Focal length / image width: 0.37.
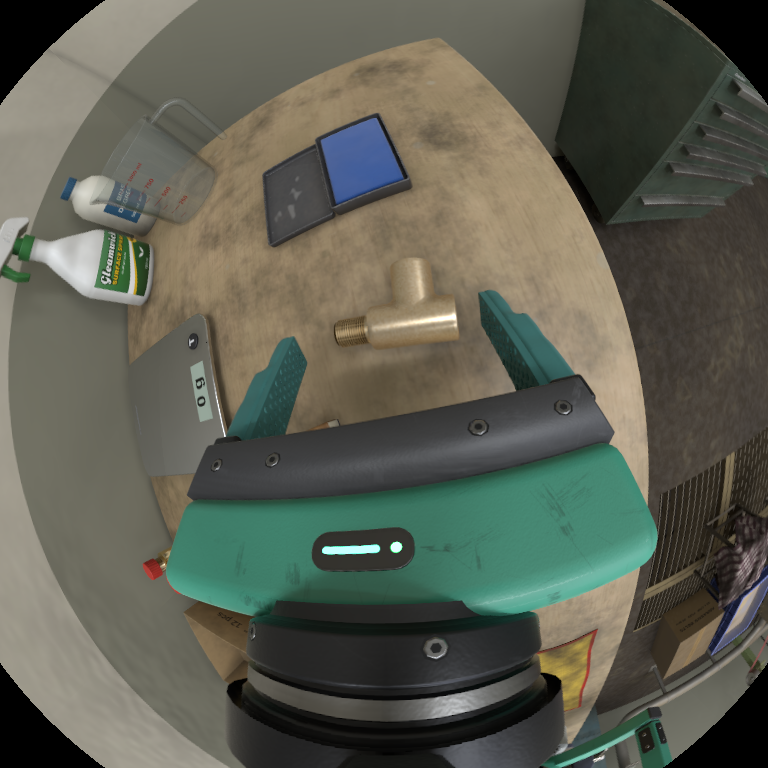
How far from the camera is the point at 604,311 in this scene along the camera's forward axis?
0.554 ft

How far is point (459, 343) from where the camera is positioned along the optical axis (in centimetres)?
20.2

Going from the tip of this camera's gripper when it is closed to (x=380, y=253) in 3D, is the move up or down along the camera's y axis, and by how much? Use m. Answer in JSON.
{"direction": "up", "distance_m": 0.076}

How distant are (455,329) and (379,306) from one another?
0.178ft

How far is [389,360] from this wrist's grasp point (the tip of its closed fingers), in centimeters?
6.8

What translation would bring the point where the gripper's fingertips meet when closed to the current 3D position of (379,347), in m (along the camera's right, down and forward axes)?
(-0.005, 0.005, 0.047)

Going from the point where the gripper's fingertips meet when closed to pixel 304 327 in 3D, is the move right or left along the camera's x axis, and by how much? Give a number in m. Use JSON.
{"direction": "left", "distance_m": 0.070}

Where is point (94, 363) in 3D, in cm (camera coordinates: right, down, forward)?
(-43.7, -3.1, 27.3)

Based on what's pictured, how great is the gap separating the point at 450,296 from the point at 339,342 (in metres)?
0.084

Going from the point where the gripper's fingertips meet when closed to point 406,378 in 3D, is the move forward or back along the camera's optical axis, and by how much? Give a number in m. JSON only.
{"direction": "forward", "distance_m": 0.064}

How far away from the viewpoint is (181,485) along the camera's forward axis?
11.87 inches

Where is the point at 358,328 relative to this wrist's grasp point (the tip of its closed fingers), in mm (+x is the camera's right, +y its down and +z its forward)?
(-19, -9, 46)

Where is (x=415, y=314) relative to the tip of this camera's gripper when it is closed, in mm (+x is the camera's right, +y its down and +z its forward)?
(19, -15, 29)

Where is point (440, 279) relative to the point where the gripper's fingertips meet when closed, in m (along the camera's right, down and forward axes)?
(0.041, -0.049, 0.054)

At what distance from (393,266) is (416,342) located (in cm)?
5.6

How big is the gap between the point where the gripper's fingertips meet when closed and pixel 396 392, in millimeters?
76

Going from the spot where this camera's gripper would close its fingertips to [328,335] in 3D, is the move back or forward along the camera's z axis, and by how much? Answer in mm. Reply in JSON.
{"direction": "forward", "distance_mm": 81}

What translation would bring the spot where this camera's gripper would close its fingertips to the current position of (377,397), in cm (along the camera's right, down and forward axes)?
(-0.7, 4.0, 7.1)

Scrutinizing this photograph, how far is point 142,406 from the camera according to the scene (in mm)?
297

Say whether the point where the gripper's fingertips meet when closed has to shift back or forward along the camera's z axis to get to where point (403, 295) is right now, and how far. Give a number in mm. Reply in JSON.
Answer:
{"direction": "forward", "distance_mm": 33}
